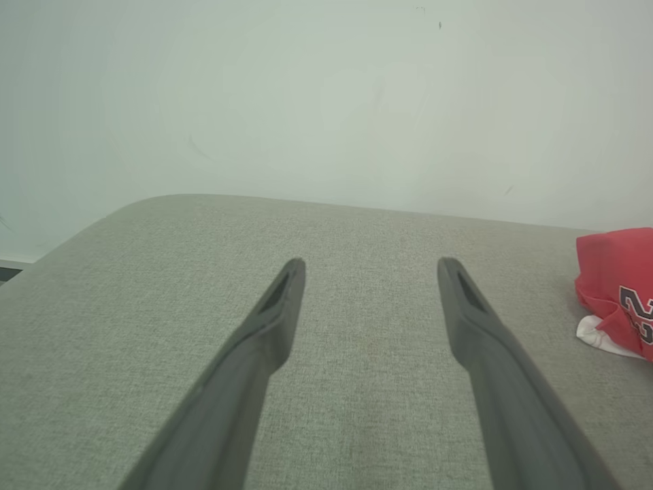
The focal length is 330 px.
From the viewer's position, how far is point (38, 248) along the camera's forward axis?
788 millimetres

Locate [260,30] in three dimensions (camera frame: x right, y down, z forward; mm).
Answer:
(-103, -340, 541)

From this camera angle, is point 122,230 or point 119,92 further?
point 119,92

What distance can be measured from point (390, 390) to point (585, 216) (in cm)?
63.7

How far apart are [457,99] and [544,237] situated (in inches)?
11.31

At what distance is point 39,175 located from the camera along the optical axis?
70.4 centimetres

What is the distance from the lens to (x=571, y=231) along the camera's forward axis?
0.43 meters

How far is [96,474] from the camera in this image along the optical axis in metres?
0.17

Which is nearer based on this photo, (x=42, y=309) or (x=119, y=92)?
(x=42, y=309)

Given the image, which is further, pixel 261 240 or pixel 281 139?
pixel 281 139

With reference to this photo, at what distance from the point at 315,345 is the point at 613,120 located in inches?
25.68

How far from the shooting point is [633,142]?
52.4 centimetres

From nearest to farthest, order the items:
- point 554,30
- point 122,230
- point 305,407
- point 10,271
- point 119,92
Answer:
1. point 305,407
2. point 122,230
3. point 554,30
4. point 119,92
5. point 10,271

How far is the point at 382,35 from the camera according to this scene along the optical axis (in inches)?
20.44

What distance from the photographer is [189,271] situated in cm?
31.1

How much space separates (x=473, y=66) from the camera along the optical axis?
0.52 m

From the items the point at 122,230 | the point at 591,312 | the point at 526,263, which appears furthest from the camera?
the point at 122,230

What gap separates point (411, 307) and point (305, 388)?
0.11 metres

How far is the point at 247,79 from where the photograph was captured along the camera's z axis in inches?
22.69

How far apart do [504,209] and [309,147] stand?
0.39 meters

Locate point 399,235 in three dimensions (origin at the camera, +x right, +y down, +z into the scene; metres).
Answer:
(0.085, -0.011, 0.373)

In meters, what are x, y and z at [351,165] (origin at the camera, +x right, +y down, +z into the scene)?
(0.048, -0.147, 0.617)

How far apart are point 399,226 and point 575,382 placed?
243mm
